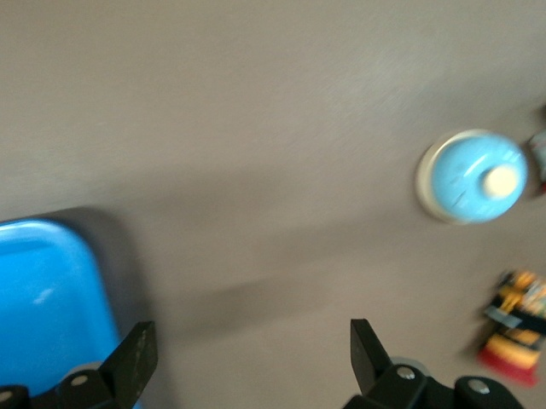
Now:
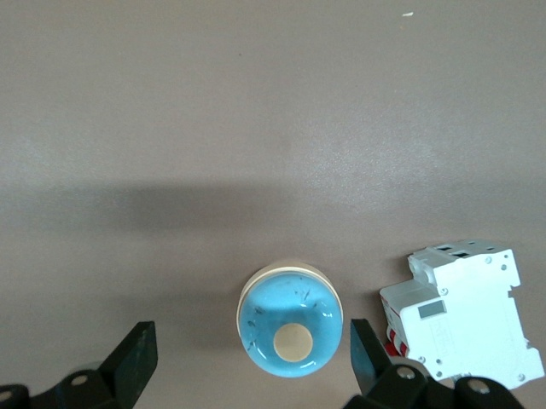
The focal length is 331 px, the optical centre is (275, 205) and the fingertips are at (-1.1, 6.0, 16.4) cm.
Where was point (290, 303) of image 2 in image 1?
[486, 154]
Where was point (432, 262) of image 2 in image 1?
out of view
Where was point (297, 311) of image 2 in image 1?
[494, 158]
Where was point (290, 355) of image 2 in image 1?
[501, 192]
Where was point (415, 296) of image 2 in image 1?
out of view
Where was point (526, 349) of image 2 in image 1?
out of view
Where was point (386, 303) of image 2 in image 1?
[541, 147]
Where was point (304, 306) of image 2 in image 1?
[497, 153]
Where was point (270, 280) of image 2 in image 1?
[454, 147]
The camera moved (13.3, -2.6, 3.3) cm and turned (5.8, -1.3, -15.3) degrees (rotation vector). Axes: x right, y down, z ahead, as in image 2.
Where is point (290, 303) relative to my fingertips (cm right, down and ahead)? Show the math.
Match in image 1: (486, 154)
Lens distortion: small
With the camera's turn undone = (486, 154) rotated by (-5.8, 1.3, 15.3) degrees = (498, 246)
Parallax in x = 498 - 290 = 208 px
Pixels from centre = 498 - 275 = 223 px
Depth = (focal length * move right - pixels from centre * move ahead) / parallax = (331 * 13.3 - 223 * 3.3) / 208 = (4402.3 - 735.9) / 208 = 3666.4 / 208 = 17.6 cm
Right of the camera = (x - centre x) * depth / focal length = (290 - 275) * 17.6 / 331 = 0.8 cm
Down from the camera = (y - centre y) * depth / focal length = (303 - 205) * 17.6 / 331 = 5.2 cm
From the fingertips = (right, down, depth) - fingertips = (0.8, 5.2, 17.6) - (-1.1, 6.0, 16.4) = (1.9, -0.8, 1.2) cm
Would the fingertips close on that exact spot? maybe
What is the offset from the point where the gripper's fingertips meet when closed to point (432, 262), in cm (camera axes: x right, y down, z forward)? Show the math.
Match in image 1: out of view, so can't triangulate
Depth by eye ≈ 17.9 cm
Right of the camera = (x - centre x) * depth / focal length = (432 - 275) * 17.9 / 331 = 8.5 cm
Down from the camera = (y - centre y) * depth / focal length = (262 - 205) * 17.9 / 331 = 3.1 cm
From the fingertips = (right, down, depth) - fingertips = (8.5, 3.1, 17.9) - (-1.1, 6.0, 16.4) = (9.6, -2.9, 1.5) cm
Would the fingertips close on that exact spot? no
